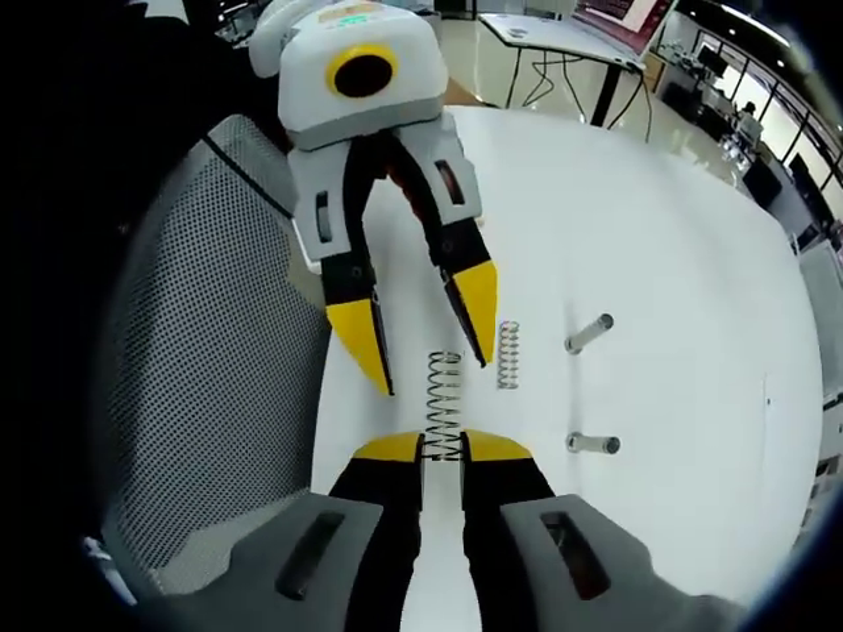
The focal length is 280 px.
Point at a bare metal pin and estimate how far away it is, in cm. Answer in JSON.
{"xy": [574, 342], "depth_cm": 20.2}
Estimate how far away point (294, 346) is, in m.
0.224
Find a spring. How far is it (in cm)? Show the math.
Location: (507, 345)
Opposite edges: (507, 321), (507, 389)
Apparent span = 389 - 321 = 68 px
True span ≈ 5.5 cm
Depth = focal length × true span / apparent span = 280 × 5.5 / 68 = 22.6 cm
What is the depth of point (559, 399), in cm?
19.7
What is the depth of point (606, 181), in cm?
29.7
